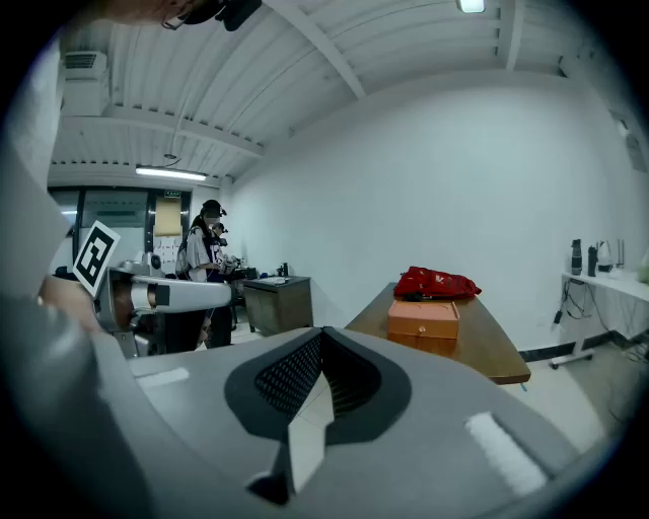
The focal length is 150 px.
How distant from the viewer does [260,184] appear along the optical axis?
7.554 feet

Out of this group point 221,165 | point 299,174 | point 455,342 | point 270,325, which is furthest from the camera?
point 221,165

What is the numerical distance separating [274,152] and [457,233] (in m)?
2.573

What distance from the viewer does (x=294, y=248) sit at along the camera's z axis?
1928 mm

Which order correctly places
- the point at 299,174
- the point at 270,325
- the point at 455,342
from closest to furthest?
the point at 455,342 < the point at 270,325 < the point at 299,174

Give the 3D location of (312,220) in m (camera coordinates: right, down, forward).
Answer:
(-0.146, -0.411, 1.716)

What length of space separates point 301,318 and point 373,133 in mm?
2096

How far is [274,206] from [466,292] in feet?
7.576

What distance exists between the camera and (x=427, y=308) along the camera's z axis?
507 millimetres

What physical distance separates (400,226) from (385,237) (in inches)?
6.03

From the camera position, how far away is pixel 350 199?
1.432 meters

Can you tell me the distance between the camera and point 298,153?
177.4 cm

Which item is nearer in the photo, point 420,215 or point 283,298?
point 420,215

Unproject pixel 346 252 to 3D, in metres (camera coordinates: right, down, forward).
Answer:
(0.205, -0.035, 1.510)

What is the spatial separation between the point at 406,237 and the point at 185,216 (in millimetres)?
4081

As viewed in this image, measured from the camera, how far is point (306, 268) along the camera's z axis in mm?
1833

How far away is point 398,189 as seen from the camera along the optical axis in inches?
46.10

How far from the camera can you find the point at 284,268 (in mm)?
1991

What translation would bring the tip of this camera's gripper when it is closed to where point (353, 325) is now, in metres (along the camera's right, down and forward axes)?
(0.121, 0.232, 0.485)

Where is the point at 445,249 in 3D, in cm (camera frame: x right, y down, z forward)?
(92.5, -5.1, 100.7)

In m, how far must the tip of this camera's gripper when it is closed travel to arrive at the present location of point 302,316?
1.722

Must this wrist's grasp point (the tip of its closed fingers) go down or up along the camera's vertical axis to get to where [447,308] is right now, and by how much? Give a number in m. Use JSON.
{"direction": "down", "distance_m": 0.142}

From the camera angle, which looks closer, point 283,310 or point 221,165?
point 283,310

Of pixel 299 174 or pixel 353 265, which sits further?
pixel 299 174

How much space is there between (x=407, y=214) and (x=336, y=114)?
4.808ft

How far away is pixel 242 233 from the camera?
2.738 metres

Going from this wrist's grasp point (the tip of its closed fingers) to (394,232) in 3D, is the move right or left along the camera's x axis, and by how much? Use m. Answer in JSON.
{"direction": "right", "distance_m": 0.593}
